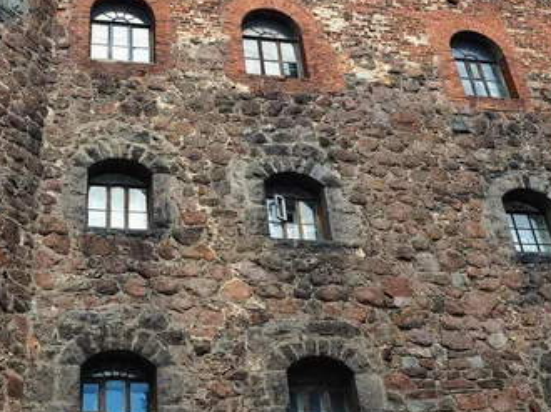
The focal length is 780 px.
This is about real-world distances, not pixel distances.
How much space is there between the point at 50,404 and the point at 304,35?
23.2ft

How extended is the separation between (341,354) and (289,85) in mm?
4332

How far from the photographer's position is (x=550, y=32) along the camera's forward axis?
14.5 meters

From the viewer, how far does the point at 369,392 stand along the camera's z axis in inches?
381

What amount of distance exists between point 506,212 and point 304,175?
3.22m

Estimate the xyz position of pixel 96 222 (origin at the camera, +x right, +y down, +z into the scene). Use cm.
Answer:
(-233, 22, 1008)

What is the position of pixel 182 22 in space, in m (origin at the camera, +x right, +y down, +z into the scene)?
(-1.46, -2.91, 12.14)

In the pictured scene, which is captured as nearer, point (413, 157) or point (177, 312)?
point (177, 312)

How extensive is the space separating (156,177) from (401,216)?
3.50 meters

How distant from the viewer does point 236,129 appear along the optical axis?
1129 cm

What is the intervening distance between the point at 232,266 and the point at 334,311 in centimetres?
141

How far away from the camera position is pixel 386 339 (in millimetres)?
10147

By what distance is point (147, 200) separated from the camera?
34.4 feet

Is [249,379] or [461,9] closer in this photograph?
[249,379]

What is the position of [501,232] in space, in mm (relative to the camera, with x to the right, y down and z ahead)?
(3237, 366, 11594)

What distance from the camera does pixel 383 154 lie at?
38.6 feet

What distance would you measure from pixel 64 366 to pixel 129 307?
1.03m

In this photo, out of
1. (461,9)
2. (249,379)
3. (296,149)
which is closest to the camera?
(249,379)

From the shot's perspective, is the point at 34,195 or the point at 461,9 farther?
the point at 461,9

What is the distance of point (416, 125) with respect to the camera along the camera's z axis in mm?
12261

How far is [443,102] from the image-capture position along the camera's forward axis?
12.7m

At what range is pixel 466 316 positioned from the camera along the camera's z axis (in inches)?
420

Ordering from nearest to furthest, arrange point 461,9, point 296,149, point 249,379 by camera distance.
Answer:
1. point 249,379
2. point 296,149
3. point 461,9
